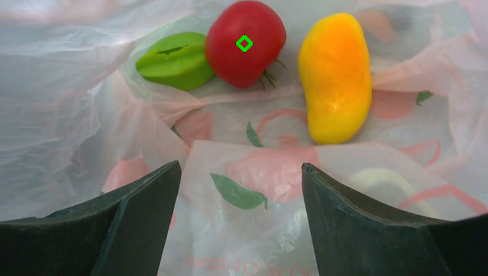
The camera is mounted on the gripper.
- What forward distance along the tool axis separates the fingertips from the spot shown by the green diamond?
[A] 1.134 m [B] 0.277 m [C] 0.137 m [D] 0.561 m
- C
